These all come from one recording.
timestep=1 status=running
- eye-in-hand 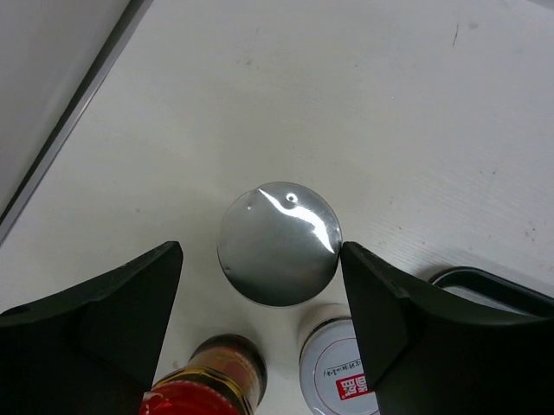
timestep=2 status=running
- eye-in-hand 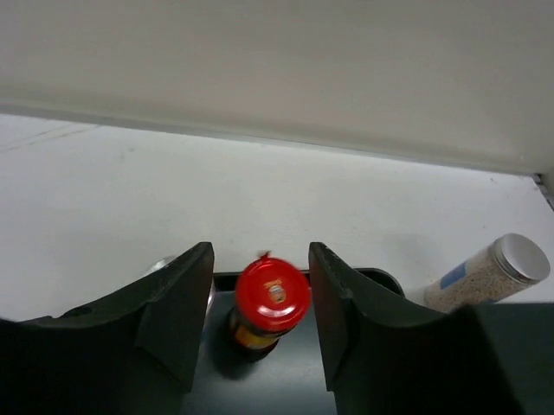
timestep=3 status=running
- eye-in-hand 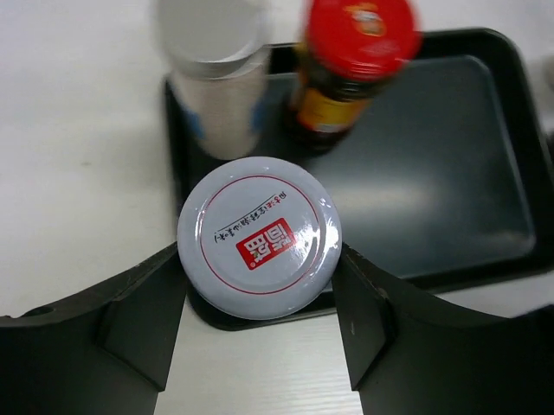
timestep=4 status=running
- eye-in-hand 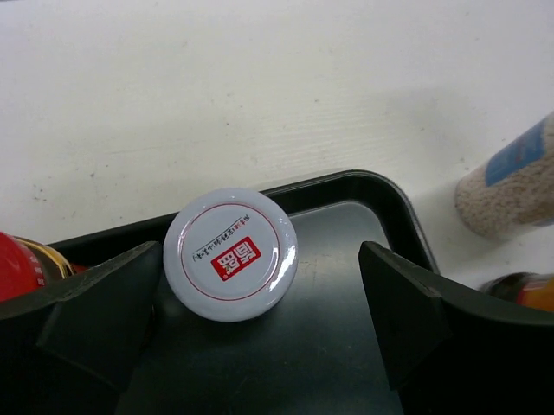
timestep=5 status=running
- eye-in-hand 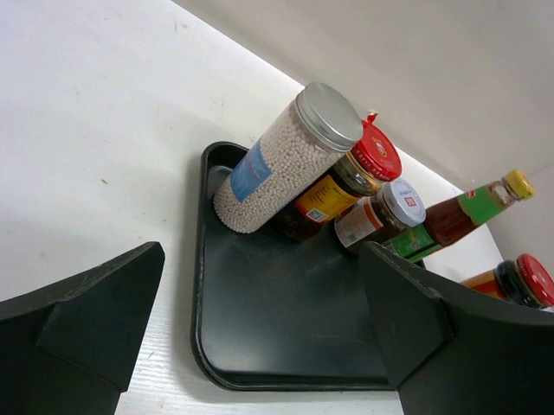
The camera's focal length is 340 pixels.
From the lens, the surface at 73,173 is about 26.8 centimeters away.
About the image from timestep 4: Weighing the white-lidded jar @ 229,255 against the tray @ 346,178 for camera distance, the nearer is the white-lidded jar.
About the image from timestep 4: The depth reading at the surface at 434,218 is 26.0 centimeters.
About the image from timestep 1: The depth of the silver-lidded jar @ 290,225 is 14.9 centimeters.
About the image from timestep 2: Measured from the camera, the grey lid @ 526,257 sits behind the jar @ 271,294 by 7.2 centimeters.
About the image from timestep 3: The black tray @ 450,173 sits 32.1 centimeters from the camera.
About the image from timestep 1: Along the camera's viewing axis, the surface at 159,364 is 29.4 centimeters out.
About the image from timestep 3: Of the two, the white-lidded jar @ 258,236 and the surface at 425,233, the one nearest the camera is the white-lidded jar @ 258,236.
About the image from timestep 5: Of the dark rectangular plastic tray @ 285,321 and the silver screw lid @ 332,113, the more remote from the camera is the dark rectangular plastic tray.
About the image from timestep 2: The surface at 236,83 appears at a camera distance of 52.2 centimeters.
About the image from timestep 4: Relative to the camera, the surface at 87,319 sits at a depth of 9.1 centimeters.
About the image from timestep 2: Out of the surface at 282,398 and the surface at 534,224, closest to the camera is the surface at 282,398.
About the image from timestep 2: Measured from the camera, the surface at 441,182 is 63.7 centimeters away.
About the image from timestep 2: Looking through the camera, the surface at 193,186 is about 50.9 centimeters away.
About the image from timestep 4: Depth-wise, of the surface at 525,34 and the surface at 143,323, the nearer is the surface at 143,323.
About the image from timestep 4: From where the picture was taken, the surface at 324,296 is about 23.9 centimeters away.
